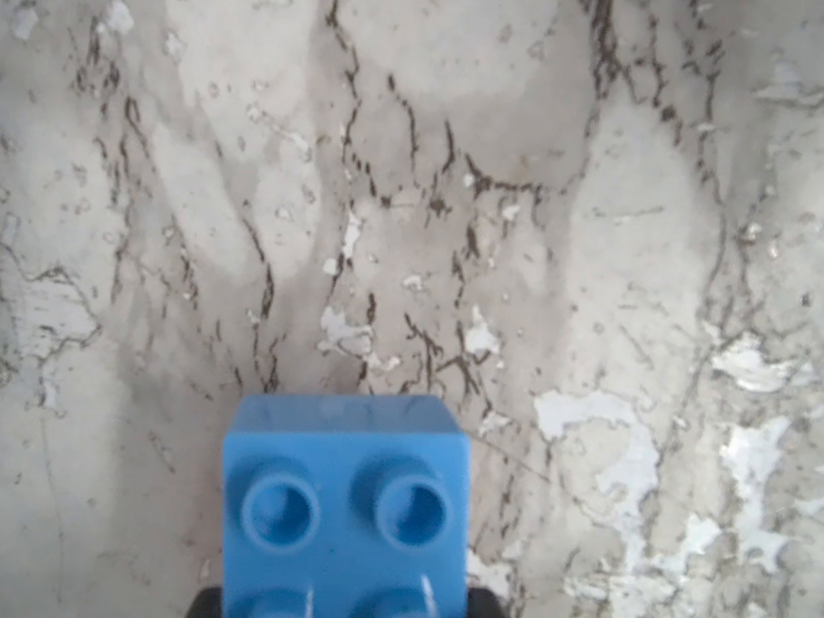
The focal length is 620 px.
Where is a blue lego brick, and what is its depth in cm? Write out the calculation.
Position in the image: (344, 539)
Opposite edges: (223, 599), (465, 599)
Span in pixels = 465 - 223 = 242 px
Actual span ≈ 3.1 cm
Distance = focal length · actual span / span in pixels = 620 · 3.1 / 242 = 7.9 cm
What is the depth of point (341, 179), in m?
0.116
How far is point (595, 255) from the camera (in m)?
0.114
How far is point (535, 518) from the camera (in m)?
0.118
